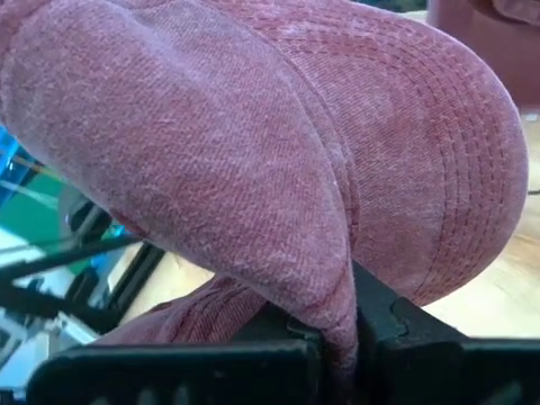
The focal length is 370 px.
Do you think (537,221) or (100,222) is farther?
(100,222)

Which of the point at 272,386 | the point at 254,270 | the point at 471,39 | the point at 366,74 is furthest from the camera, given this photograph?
the point at 471,39

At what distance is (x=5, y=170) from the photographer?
307.1 centimetres

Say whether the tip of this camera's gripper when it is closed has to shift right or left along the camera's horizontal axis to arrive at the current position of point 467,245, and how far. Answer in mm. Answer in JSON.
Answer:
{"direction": "right", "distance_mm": 49}

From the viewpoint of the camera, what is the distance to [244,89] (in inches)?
3.29

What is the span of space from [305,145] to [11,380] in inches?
131.36

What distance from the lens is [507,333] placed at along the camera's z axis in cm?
26.2

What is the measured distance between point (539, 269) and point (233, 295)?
0.901 feet

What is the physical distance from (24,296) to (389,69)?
73.0 cm

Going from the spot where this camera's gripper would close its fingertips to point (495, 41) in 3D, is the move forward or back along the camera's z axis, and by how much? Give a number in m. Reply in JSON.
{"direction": "forward", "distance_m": 0.202}

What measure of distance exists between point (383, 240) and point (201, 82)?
70 mm

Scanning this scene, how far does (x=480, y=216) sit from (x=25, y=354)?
3.371m

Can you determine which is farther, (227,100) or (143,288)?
(143,288)

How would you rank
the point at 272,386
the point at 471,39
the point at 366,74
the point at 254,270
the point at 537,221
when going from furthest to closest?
the point at 471,39 → the point at 537,221 → the point at 366,74 → the point at 254,270 → the point at 272,386

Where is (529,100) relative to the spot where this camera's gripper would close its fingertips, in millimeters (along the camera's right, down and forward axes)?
(215, -110, 202)

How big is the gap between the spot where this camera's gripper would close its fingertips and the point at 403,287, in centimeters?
3.3

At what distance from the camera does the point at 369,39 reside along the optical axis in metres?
0.107

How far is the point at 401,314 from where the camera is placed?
6.5 centimetres

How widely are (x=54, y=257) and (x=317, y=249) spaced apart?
2.279ft

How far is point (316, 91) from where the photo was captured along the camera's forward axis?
100 millimetres

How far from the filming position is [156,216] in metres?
0.072

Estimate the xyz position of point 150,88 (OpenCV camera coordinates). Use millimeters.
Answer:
(-24, -23, 74)

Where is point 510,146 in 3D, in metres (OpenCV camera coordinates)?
(0.077, -0.018, 0.111)

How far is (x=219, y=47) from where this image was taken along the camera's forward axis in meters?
0.089

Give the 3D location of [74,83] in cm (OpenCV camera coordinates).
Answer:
(-3.8, -2.3, 7.3)

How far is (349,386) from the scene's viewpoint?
0.069 meters

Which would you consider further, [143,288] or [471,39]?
[143,288]
